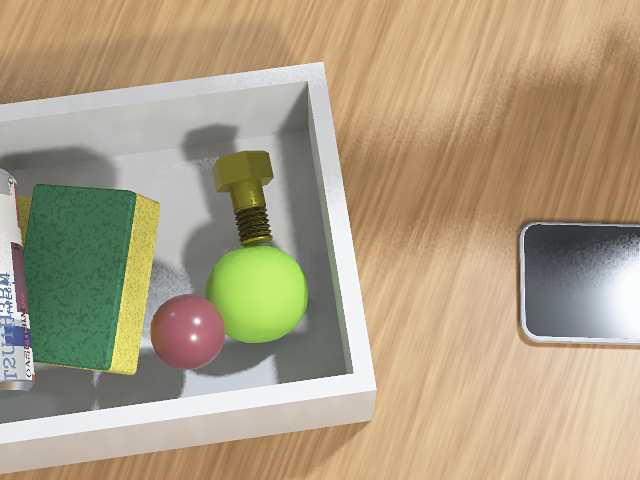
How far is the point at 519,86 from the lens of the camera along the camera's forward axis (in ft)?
3.156

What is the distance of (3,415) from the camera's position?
0.888m

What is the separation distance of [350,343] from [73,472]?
0.612 feet

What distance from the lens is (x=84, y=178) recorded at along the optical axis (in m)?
0.938

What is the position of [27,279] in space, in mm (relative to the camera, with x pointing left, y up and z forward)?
(165, -22, 848)

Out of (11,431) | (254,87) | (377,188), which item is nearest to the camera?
(11,431)

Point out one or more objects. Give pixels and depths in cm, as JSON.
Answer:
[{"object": "bolt", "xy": [246, 192], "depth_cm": 86.8}]

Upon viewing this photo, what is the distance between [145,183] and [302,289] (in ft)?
0.446

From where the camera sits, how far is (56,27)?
0.977 meters

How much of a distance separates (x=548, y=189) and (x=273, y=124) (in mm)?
176

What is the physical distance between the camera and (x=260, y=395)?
2.683 feet

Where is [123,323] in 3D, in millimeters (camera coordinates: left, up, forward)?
(109, -46, 834)

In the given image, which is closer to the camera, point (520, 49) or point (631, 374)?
point (631, 374)

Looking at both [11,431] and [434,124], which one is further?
[434,124]

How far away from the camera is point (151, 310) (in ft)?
2.984

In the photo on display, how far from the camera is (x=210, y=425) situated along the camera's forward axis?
0.841m

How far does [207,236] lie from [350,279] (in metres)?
0.124

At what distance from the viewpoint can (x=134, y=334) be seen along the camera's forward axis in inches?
33.30
